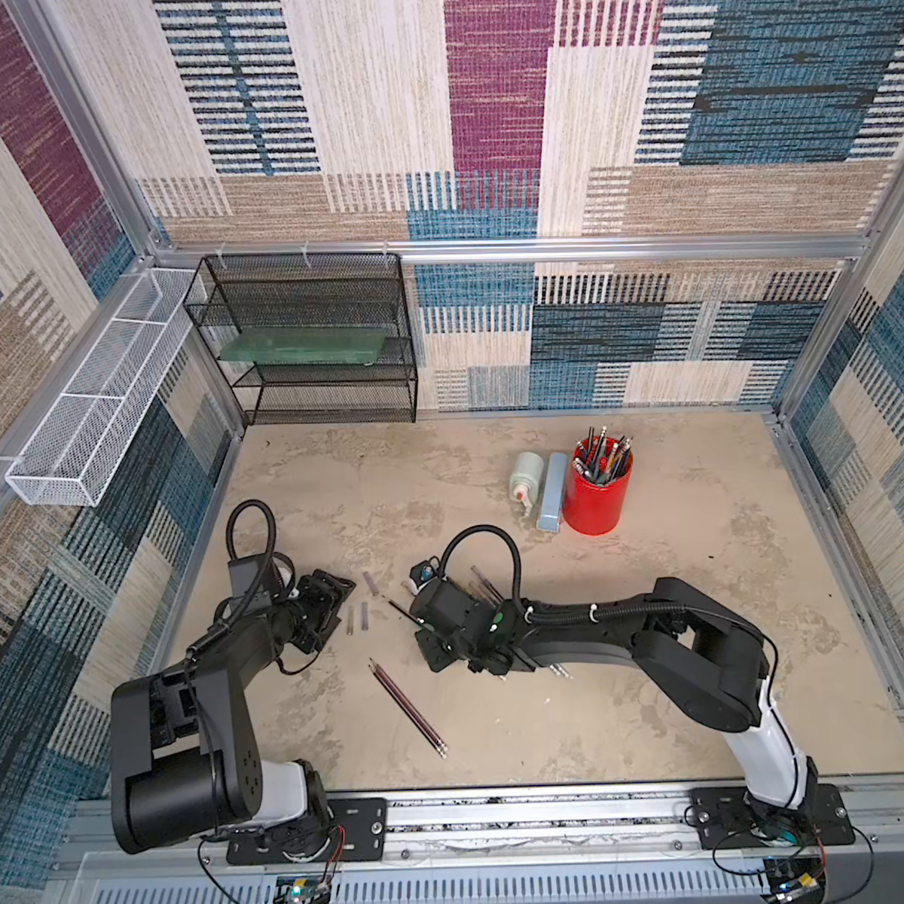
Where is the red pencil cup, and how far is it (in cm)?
(590, 512), 104.0 cm
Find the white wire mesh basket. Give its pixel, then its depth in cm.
(70, 459), 71.3 cm
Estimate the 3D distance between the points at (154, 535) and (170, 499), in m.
0.080
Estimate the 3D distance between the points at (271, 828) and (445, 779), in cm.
24.0
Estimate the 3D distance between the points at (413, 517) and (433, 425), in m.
0.237
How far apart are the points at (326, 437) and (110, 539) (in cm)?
44.7
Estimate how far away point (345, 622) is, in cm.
94.3
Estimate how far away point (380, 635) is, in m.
0.928
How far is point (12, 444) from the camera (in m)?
0.667
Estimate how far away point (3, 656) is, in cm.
67.0
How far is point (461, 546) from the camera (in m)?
0.813
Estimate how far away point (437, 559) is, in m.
0.823
